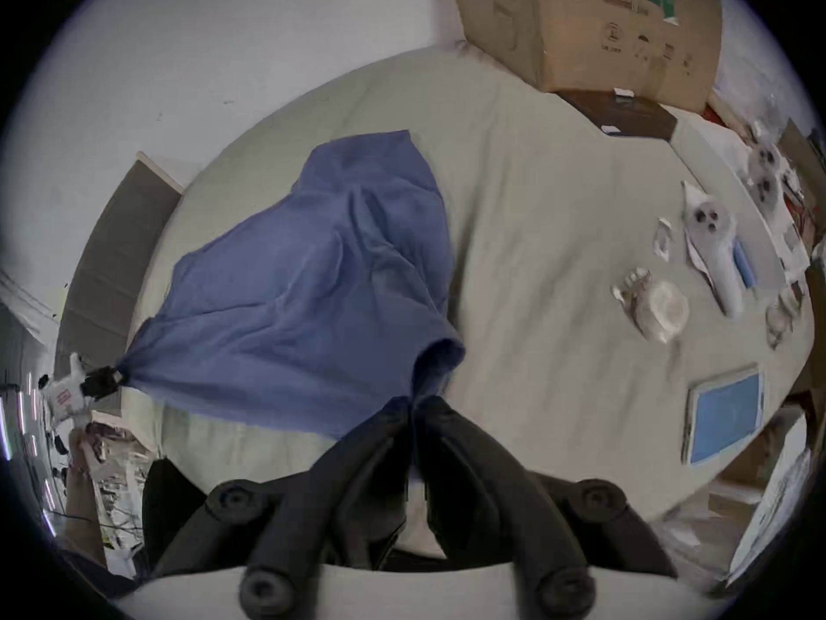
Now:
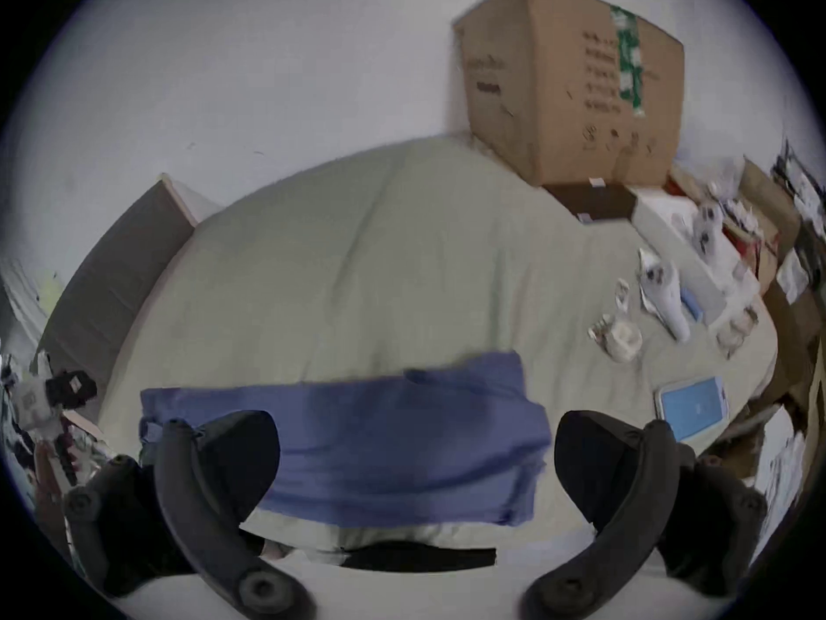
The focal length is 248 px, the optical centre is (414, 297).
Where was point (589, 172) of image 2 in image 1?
[613, 81]
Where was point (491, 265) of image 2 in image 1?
[477, 188]
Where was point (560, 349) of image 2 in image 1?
[568, 318]
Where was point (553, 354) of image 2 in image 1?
[557, 326]
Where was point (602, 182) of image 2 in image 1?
[630, 93]
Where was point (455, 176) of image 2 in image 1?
[440, 84]
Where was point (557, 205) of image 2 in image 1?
[573, 112]
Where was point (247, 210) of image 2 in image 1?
[224, 162]
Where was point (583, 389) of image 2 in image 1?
[595, 385]
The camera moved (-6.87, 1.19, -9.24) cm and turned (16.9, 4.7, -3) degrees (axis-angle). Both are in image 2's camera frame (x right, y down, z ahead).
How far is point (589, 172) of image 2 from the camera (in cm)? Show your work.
Match in image 1: (613, 81)
Lens distortion: too large to triangulate
Depth ≈ 46.8 cm
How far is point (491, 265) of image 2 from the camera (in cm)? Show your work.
Match in image 1: (477, 188)
Lens distortion: too large to triangulate
Depth ≈ 36.5 cm
